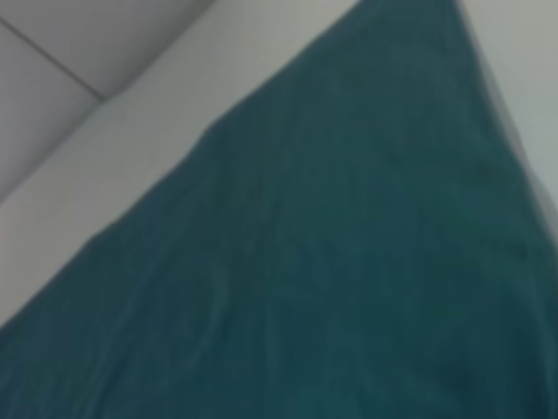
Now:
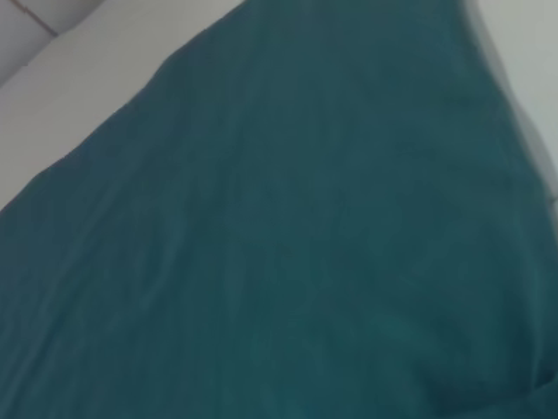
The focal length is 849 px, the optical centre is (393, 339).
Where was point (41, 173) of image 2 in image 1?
[94, 236]
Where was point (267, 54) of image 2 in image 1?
[301, 123]
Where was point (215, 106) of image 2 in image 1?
[254, 172]
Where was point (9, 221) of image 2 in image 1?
[65, 282]
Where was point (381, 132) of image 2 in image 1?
[407, 200]
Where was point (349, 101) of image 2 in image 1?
[377, 170]
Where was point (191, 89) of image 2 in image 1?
[232, 156]
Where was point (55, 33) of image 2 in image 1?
[103, 97]
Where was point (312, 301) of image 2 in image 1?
[346, 363]
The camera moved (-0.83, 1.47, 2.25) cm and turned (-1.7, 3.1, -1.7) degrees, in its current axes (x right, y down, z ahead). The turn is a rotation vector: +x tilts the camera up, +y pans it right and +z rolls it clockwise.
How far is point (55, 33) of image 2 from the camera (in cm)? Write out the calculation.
In image 1: (103, 97)
Lens distortion: small
With the camera's turn undone = (103, 97) rotated by (1.7, -3.1, 1.7) degrees = (56, 55)
Parallax in y = 55 − 33 = 22 px
Pixels from centre = 55 − 339 = -284 px
Depth = (focal length × move down − pixels from centre × move ahead) ÷ parallax = (849 × 1.47 − (-284) × 2.25) ÷ 22 = (1248.03 − (-639)) ÷ 22 = 1887.03 ÷ 22 = 85.8 cm
